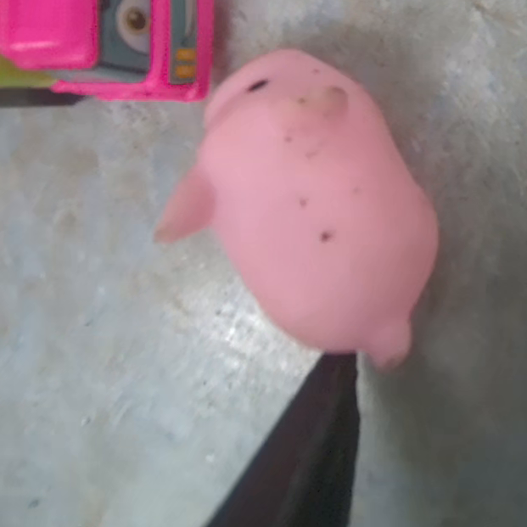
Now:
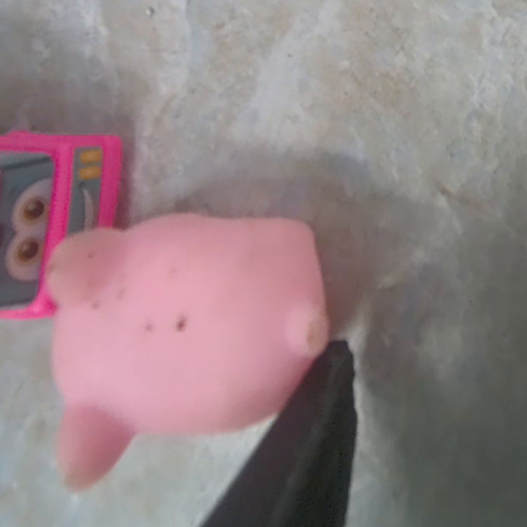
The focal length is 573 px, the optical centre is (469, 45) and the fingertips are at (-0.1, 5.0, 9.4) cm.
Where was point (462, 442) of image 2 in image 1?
[486, 242]
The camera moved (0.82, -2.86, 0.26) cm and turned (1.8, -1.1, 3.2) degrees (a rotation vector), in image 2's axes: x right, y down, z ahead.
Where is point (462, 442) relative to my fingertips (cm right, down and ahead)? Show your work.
Same point in image 1: (486, 242)
Lens distortion: small
With the camera's turn undone = (486, 242) rotated by (-1.8, 1.1, -3.2) degrees = (509, 261)
Shift in y = 261 - 442 = -181 px
Pixels from centre = 261 - 45 = 216 px
Depth = (focal length * move down - pixels from centre * move ahead) / shift = (573 * (-2.86) - 216 * 0.26) / (-181) = (-1638.78 - 56.16) / (-181) = -1694.94 / (-181) = 9.4 cm
Right of the camera ≈ -0.1 cm
Down from the camera ≈ 6.1 cm
Offset = (right, down, depth) - fingertips = (-0.1, 6.1, 9.4) - (-0.1, 5.0, 9.4) = (0.0, 1.1, 0.0) cm
Between the fingers? yes
